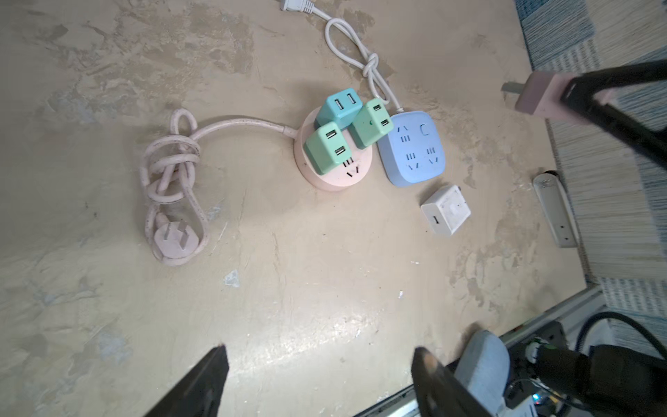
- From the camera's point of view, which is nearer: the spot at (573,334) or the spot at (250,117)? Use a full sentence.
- Depth-wise, of the spot at (573,334) and the spot at (250,117), the nearer is the spot at (250,117).
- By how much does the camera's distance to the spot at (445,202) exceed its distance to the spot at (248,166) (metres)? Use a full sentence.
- From the viewpoint, the spot at (445,202) is farther than the spot at (248,166) by approximately 0.070 m.
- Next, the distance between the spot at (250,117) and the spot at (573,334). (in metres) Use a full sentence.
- In the real scene, the spot at (250,117) and the spot at (573,334) are separated by 0.706 m, point to point.
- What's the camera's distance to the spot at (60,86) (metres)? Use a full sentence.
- In this image, the depth of the spot at (60,86) is roughly 0.220 m.
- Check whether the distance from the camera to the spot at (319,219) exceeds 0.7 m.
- Nope.
